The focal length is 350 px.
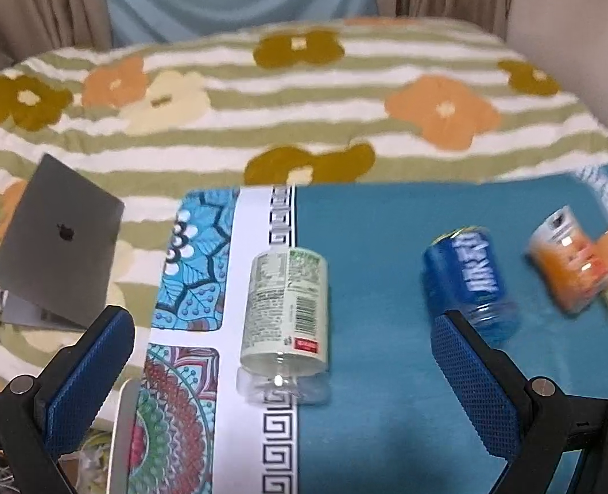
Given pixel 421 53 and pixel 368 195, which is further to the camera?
pixel 421 53

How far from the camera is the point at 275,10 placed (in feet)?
3.95

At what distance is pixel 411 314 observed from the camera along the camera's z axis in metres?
0.29

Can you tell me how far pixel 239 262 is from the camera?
0.33 metres

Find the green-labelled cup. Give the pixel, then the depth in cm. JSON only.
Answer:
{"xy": [288, 300], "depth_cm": 23.7}

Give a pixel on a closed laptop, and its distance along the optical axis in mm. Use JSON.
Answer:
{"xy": [58, 236], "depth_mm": 489}

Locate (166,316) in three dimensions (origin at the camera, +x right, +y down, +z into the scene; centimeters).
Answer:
(-12.1, 6.4, 29.4)

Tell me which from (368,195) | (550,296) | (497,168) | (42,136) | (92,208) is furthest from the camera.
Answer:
(42,136)

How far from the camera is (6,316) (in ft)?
1.47

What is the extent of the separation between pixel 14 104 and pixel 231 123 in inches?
26.81

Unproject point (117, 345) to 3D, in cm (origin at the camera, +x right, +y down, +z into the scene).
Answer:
(-5.5, 3.1, 9.3)

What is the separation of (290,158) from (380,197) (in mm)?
347

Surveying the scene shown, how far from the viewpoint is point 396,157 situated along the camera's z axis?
0.65m

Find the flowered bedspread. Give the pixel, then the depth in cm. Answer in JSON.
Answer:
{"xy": [345, 99], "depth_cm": 77.0}

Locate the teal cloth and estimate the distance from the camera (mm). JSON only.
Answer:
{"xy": [403, 432], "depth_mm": 233}

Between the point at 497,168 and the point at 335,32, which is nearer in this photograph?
the point at 497,168

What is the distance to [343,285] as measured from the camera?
30.9cm

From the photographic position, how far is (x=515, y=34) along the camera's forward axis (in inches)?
41.17

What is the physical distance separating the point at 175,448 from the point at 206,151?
60.7cm

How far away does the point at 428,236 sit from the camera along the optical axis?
332mm

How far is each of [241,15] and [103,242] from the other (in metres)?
1.13
